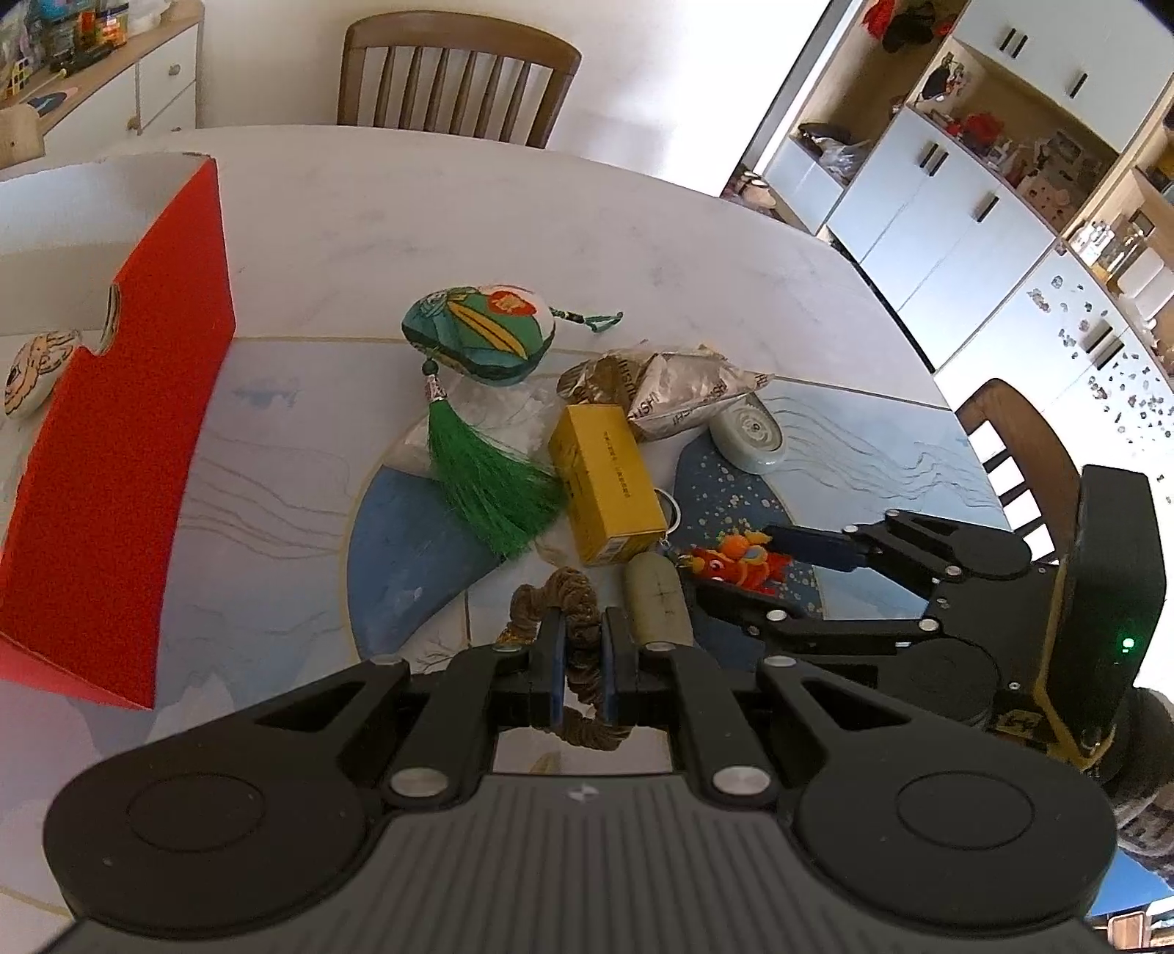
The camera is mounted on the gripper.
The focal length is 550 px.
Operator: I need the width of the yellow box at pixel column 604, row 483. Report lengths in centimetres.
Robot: ~4 cm
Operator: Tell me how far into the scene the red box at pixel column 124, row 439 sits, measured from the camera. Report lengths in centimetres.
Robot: ~14 cm
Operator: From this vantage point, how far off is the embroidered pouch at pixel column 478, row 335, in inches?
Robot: ~9 in
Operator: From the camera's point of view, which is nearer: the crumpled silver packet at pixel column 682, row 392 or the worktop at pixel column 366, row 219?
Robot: the crumpled silver packet
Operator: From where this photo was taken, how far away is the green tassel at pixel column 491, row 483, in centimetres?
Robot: ~24 cm
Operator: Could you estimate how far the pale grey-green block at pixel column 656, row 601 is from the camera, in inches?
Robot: ~9 in
